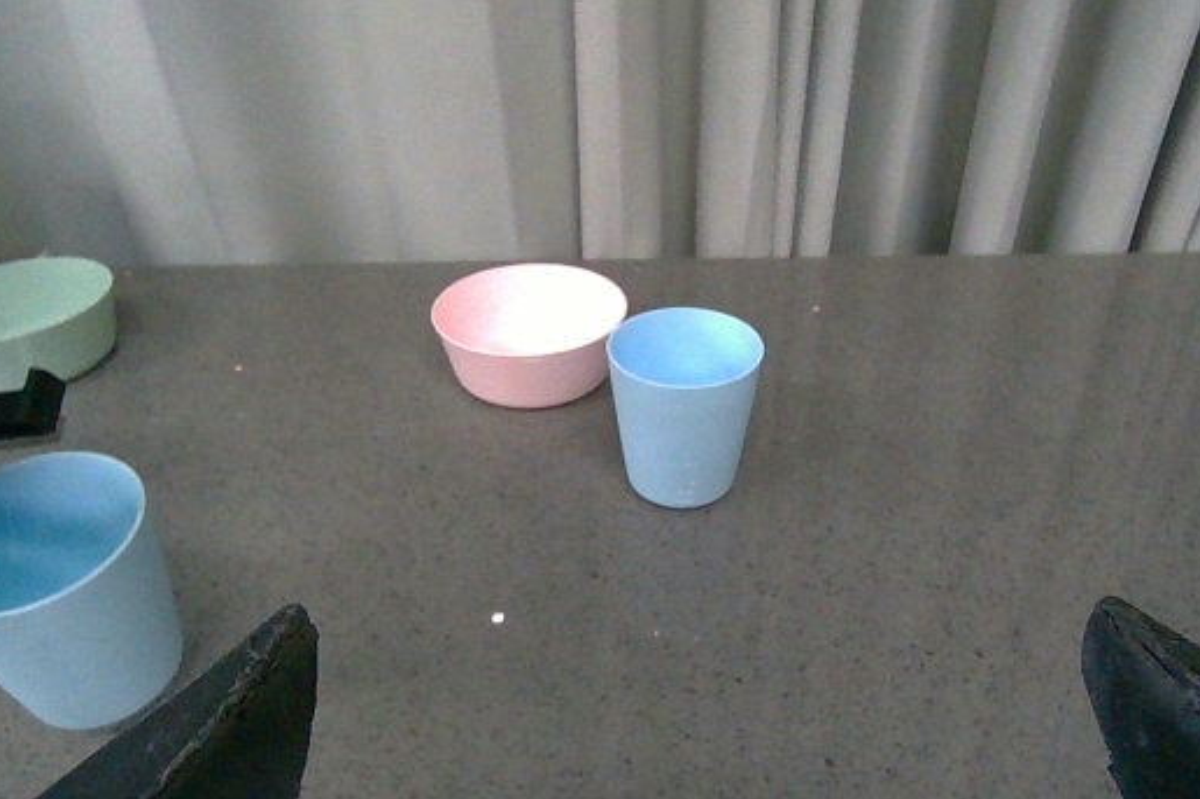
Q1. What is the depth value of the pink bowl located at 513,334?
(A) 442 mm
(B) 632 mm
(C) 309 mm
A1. B

